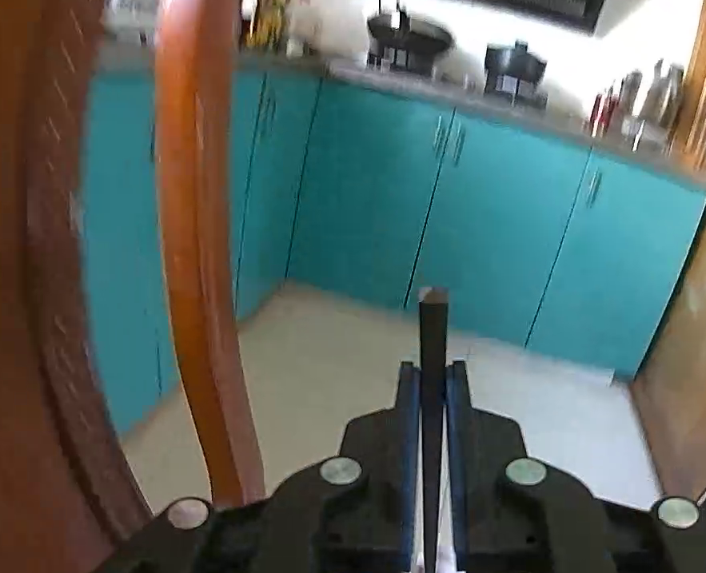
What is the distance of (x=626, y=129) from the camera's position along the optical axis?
1549 millimetres

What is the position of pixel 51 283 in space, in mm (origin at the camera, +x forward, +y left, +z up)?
(154, 110, -1)

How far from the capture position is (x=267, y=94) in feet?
3.679

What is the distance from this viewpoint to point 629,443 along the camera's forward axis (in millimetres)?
1237

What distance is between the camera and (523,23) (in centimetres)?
158.8

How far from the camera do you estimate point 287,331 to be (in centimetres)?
149.1

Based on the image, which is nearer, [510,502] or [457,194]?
[510,502]

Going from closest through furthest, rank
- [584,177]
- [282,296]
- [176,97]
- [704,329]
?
[176,97], [704,329], [584,177], [282,296]

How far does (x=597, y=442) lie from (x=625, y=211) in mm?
695

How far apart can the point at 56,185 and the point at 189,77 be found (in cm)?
9.2

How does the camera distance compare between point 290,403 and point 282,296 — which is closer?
point 290,403

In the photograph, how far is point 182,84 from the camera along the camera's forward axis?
0.688 feet

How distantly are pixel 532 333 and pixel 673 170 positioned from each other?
2.274 ft

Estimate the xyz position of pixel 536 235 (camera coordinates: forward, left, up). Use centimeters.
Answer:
(139.9, -55.0, 15.2)

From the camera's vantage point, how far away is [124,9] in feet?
2.153

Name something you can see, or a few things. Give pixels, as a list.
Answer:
- dark chopstick (431, 347)

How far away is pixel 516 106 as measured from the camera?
4.293 feet

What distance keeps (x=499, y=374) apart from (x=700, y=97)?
1.310 meters
